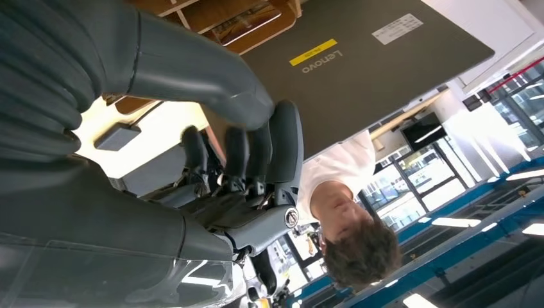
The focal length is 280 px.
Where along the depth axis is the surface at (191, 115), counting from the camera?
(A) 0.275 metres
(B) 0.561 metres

B

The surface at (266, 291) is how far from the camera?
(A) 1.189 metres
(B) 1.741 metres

B

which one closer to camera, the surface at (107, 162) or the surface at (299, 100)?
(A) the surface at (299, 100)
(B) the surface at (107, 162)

A

